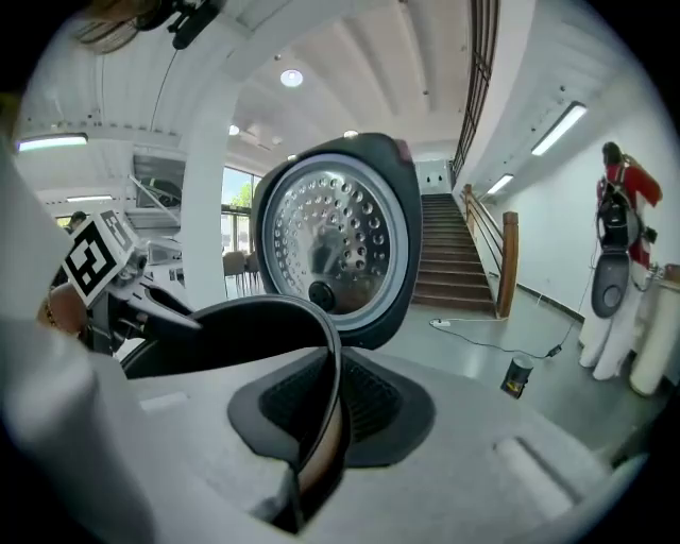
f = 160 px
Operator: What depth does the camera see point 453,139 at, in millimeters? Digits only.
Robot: 3861
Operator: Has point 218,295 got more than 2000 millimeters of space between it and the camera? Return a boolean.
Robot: false
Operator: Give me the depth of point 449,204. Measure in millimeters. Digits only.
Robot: 3810
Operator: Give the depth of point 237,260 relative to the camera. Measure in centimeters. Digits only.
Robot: 266.8
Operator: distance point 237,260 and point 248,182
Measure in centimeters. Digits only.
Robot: 489.2
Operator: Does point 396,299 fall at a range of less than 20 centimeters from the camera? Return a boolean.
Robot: true
